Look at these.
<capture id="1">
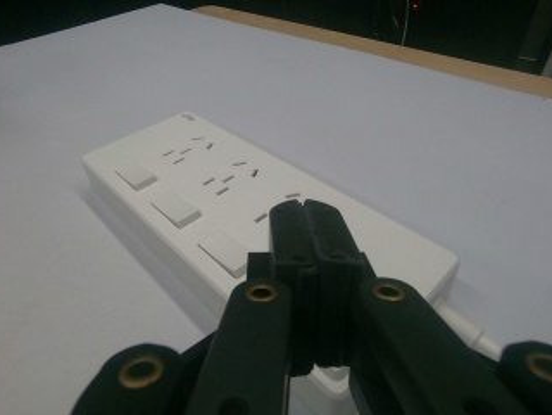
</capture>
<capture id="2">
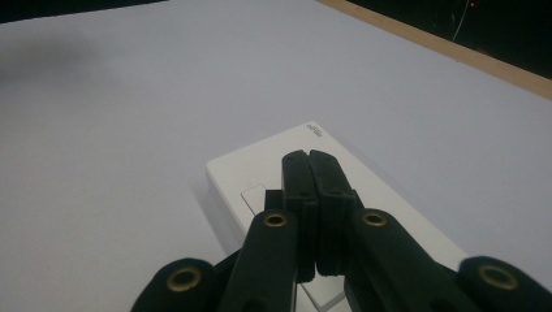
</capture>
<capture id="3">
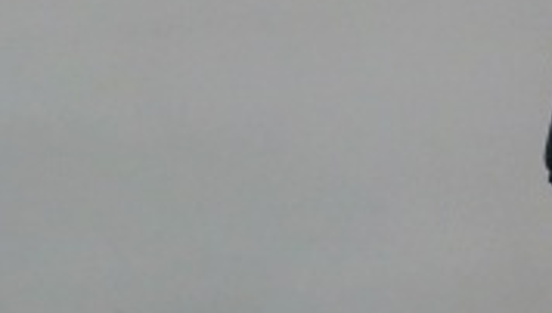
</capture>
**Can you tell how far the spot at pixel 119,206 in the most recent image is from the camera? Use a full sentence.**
The spot at pixel 119,206 in the most recent image sits 22.6 cm from the camera.

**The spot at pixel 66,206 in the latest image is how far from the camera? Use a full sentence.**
Measured from the camera, the spot at pixel 66,206 in the latest image is 22.4 cm away.

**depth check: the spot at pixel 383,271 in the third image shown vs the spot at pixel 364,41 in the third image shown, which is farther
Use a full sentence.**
When the spot at pixel 383,271 in the third image shown and the spot at pixel 364,41 in the third image shown are compared by camera distance, the farther is the spot at pixel 364,41 in the third image shown.

